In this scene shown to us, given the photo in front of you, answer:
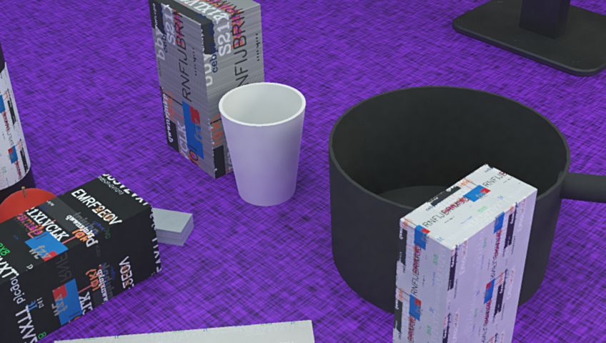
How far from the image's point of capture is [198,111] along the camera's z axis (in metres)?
0.840

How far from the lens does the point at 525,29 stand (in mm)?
1126

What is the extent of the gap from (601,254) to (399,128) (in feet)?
0.711

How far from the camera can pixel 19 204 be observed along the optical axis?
2.432 ft

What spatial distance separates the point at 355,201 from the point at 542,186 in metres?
0.196

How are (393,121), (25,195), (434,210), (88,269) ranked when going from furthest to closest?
(393,121) > (25,195) > (88,269) > (434,210)

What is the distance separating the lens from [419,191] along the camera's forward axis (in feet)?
2.751

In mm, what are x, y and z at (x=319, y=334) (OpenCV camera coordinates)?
(13, 132, 685)

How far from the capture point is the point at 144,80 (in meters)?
1.050

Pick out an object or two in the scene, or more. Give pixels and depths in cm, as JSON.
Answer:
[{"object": "box", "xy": [204, 71], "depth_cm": 79.9}]

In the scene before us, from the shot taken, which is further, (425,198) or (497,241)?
(425,198)

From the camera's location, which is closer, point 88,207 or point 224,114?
point 88,207

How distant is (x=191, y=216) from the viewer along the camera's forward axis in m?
0.795

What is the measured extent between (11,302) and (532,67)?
697mm

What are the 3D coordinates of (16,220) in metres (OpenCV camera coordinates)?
(-0.238, 0.041, 0.698)

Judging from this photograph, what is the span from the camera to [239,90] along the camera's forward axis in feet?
2.699

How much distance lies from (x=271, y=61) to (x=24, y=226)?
0.477 metres

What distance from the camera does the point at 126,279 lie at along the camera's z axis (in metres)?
0.727
